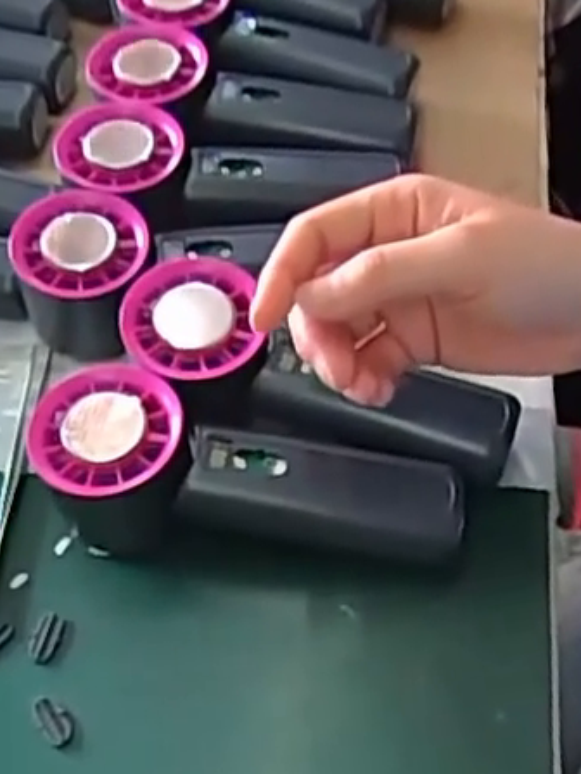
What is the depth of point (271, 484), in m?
0.386
